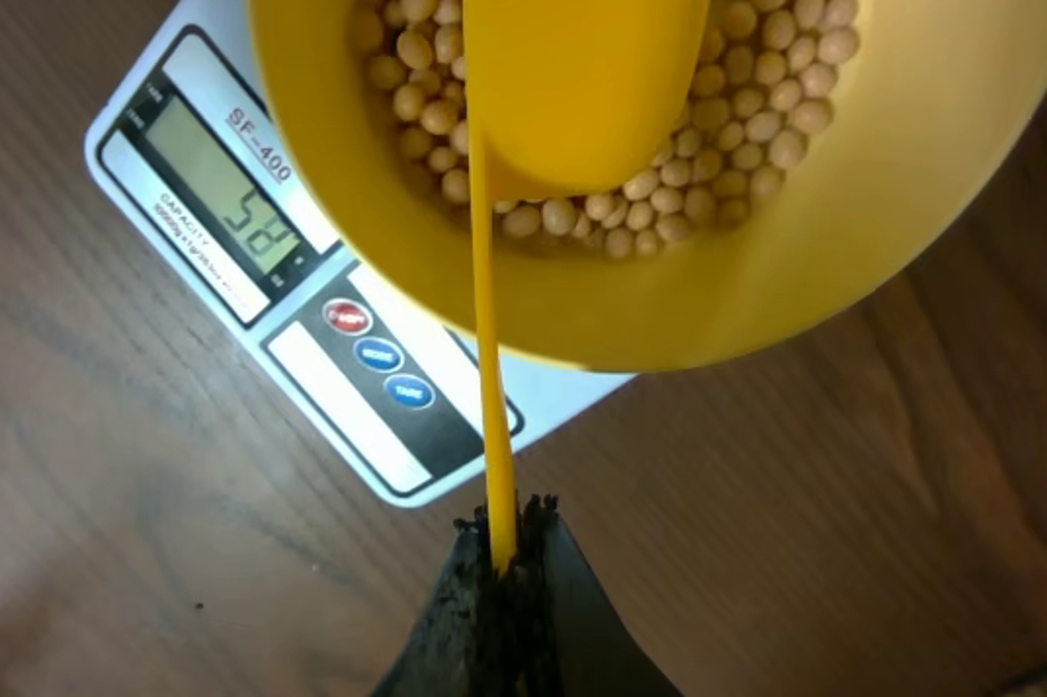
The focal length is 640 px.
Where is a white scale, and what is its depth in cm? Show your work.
Pixel: (190, 163)
Opposite edges: (144, 50), (438, 495)
Size in the image = √((438 - 144)² + (495 - 50)²) = 533 px
True size ≈ 15.2 cm
Distance = focal length · true size / size in the image = 640 · 15.2 / 533 = 18.3 cm
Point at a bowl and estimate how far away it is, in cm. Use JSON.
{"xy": [950, 73], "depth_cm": 10.1}
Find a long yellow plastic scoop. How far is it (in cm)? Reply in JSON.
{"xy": [581, 55], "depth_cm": 10.2}
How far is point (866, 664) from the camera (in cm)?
22.0
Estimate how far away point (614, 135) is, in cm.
10.9
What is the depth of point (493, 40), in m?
0.099
